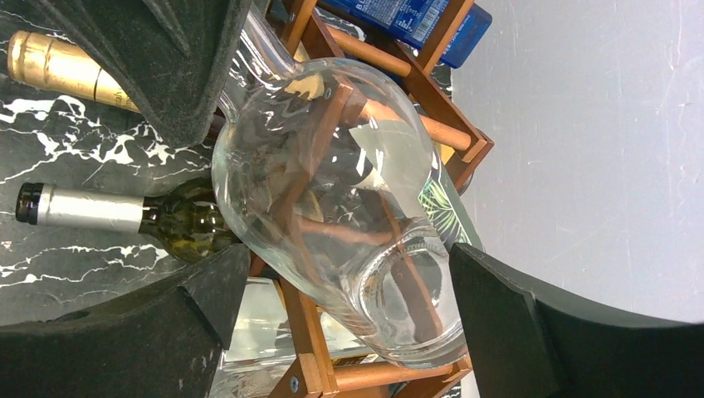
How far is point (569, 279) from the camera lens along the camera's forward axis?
45.4cm

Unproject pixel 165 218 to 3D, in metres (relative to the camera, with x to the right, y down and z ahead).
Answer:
(-0.140, 0.012, 0.269)

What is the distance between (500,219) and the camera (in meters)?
0.53

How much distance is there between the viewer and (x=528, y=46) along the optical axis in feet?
1.60

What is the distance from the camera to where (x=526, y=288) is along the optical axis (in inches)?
3.61

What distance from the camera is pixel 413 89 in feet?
1.02

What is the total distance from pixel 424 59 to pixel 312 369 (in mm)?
265

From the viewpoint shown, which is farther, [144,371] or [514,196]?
[514,196]

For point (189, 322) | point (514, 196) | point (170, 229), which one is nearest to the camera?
point (189, 322)

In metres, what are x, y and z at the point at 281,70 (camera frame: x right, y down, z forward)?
(-0.026, -0.048, 0.131)

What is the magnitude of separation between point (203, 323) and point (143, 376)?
3.0 centimetres

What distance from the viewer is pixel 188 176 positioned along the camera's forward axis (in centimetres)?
36.2

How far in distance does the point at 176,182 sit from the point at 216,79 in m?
0.28

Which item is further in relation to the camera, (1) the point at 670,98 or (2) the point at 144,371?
(1) the point at 670,98

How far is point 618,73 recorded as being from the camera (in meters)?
0.40

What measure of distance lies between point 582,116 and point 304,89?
17.03 inches

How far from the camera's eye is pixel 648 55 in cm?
38.1
